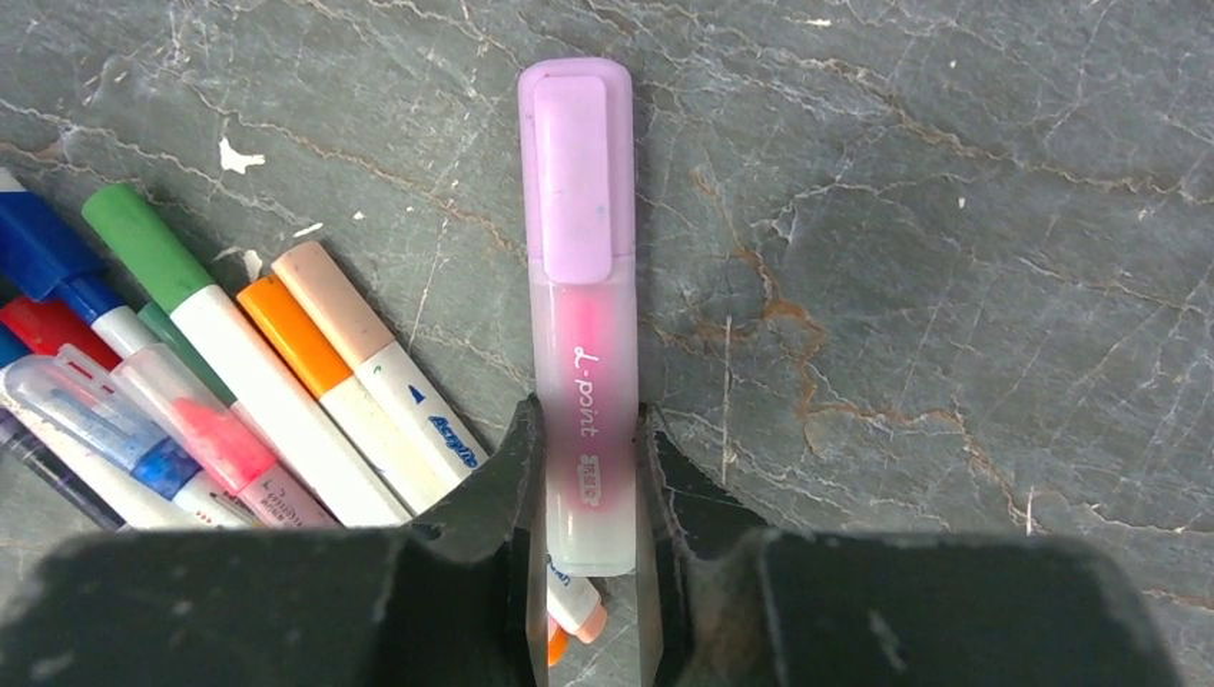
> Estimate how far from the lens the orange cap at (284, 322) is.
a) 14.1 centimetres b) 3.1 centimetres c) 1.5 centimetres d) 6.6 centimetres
a)
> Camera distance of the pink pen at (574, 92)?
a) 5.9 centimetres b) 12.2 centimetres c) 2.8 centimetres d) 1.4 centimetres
b)
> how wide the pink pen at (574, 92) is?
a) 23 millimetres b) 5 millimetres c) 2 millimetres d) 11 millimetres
a)
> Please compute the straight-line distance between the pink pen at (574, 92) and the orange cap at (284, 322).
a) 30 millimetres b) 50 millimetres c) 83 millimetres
c)
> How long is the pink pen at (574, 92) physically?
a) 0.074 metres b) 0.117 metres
b)
